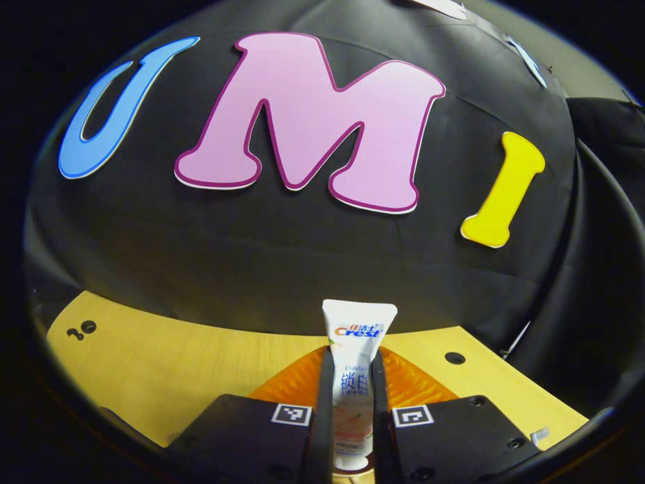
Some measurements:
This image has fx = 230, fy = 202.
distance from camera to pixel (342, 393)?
Looks like 3.7 inches.
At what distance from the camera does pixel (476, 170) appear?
It's roughly 13.0 inches from the lens.
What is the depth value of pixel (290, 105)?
Roughly 9.7 inches.
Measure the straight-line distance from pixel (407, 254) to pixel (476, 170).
~9.2 inches
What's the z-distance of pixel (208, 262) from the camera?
Somewhere near 13.0 inches.
